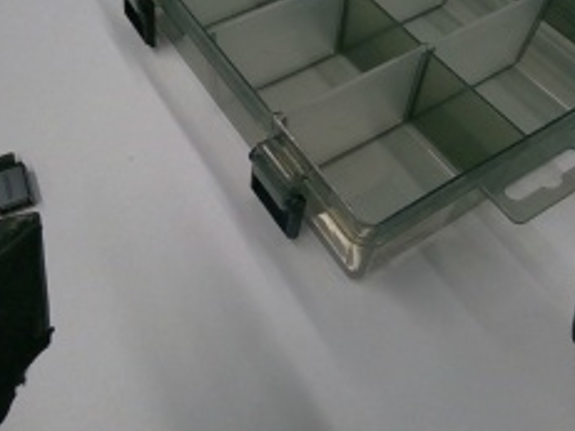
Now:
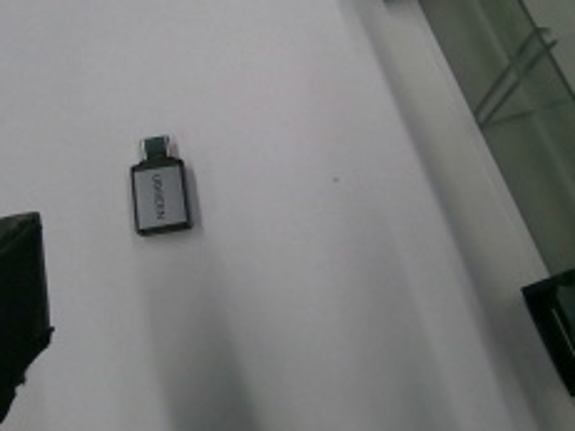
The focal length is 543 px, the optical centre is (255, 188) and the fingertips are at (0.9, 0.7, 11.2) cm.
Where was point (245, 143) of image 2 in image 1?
[68, 148]
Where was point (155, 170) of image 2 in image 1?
[4, 171]
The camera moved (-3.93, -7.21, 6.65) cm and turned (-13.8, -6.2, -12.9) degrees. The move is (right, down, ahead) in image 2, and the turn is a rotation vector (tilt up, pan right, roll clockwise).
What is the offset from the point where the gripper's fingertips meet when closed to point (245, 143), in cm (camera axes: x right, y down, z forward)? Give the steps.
Same point in image 1: (68, 148)
Lens distortion: small
With the camera's turn undone = (68, 148) rotated by (13.8, 6.2, 12.9) degrees = (152, -20)
Parallax in y = -20 - 143 = -163 px
Pixels from centre = -20 - 188 = -208 px
Depth = (focal length × move down - pixels from centre × move ahead) / parallax = (543 × (-7.21) - (-208) × 6.65) / (-163) = (-3915.03 - (-1383.2)) / (-163) = -2531.83 / (-163) = 15.5 cm
Right of the camera = (x - centre x) × depth / focal length = (245 - 255) × 15.5 / 543 = -0.3 cm
Down from the camera = (y - centre y) × depth / focal length = (143 - 188) × 15.5 / 543 = -1.3 cm
Offset = (right, down, depth) - fingertips = (-0.3, -1.3, 15.5) - (0.9, 0.7, 11.2) = (-1.2, -2.0, 4.3) cm
If I closed now, would that point be between the fingertips? no
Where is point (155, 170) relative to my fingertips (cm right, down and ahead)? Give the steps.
Same point in image 1: (4, 171)
Lens distortion: small
With the camera's turn undone = (4, 171) rotated by (13.8, 6.2, 12.9) degrees = (86, -9)
Parallax in y = -9 - 170 = -179 px
Pixels from centre = -9 - 188 = -197 px
Depth = (focal length × move down - pixels from centre × move ahead) / parallax = (543 × (-7.21) - (-197) × 6.65) / (-179) = (-3915.03 - (-1310.05)) / (-179) = -2604.98 / (-179) = 14.6 cm
Right of the camera = (x - centre x) × depth / focal length = (155 - 255) × 14.6 / 543 = -2.7 cm
Down from the camera = (y - centre y) × depth / focal length = (170 - 188) × 14.6 / 543 = -0.5 cm
Offset = (right, down, depth) - fingertips = (-2.7, -0.5, 14.6) - (0.9, 0.7, 11.2) = (-3.6, -1.2, 3.4) cm
If I closed now, would that point be between the fingertips? no
